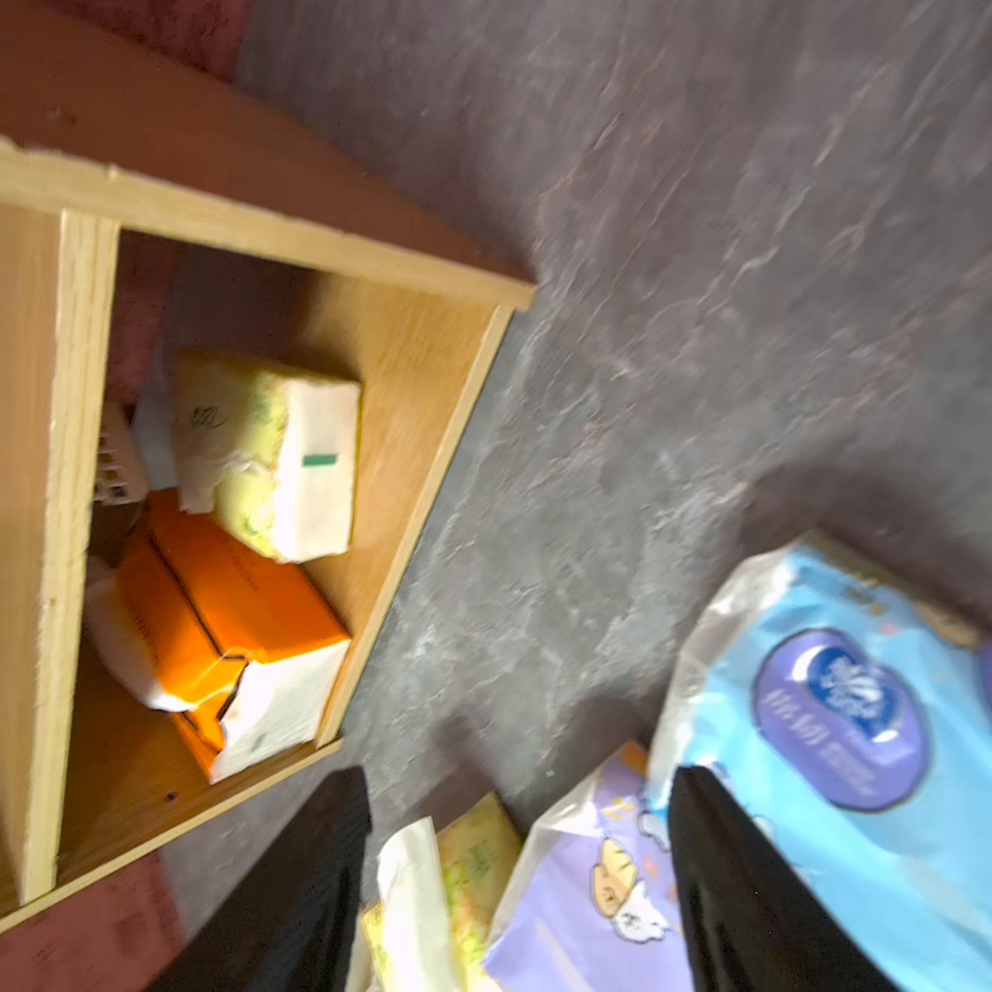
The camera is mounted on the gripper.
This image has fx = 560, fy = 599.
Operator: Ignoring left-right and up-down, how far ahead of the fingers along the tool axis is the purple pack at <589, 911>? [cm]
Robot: 5.5cm
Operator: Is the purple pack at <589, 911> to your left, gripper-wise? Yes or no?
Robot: no
